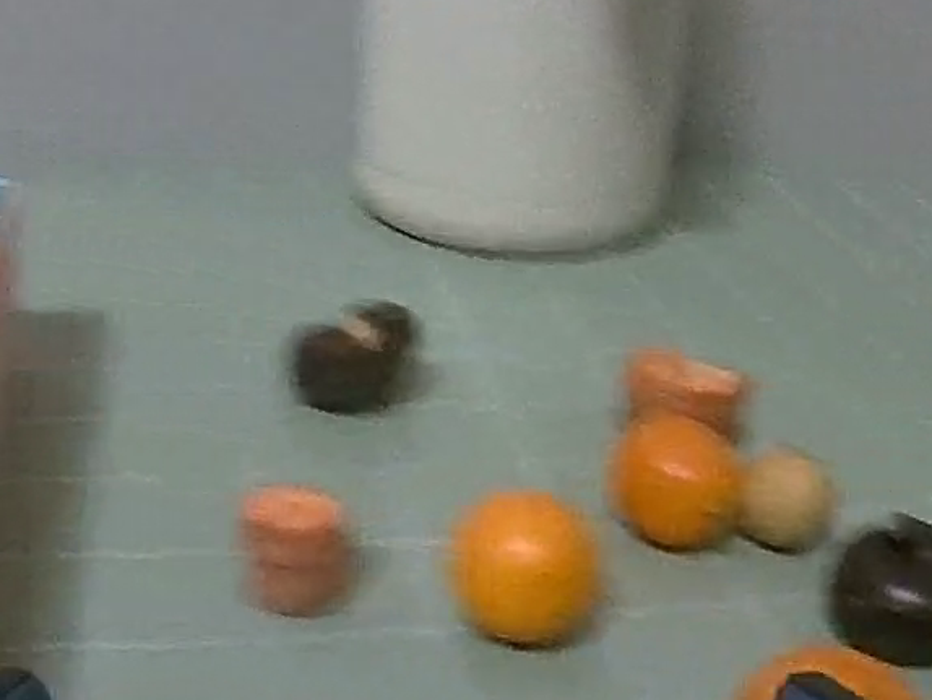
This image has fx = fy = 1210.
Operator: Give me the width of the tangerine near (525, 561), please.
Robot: roughly 0.03 m
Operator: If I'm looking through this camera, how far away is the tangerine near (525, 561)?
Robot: About 0.25 m from the camera.
